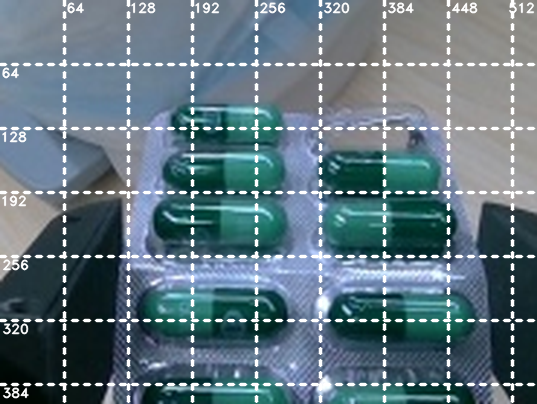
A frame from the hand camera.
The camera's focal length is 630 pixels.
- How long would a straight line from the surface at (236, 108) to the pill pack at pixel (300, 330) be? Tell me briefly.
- Somewhere around 1.5 in.
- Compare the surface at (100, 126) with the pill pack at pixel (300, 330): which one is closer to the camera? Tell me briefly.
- Should be the pill pack at pixel (300, 330).
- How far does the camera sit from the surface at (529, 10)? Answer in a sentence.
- The surface at (529, 10) sits about 13.6 in away.
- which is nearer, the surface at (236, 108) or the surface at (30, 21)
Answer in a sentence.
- I'd say the surface at (236, 108).
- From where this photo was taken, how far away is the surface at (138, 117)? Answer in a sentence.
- It's 8.9 in away.
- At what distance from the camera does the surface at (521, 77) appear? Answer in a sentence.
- The surface at (521, 77) sits about 12.7 in away.
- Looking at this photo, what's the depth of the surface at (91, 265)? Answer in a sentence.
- Its depth is about 3.0 in.
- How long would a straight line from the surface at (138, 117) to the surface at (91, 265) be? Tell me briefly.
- Somewhere around 6.1 in.
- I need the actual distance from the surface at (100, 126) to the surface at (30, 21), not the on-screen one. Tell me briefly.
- Roughly 2.4 in in a straight line.
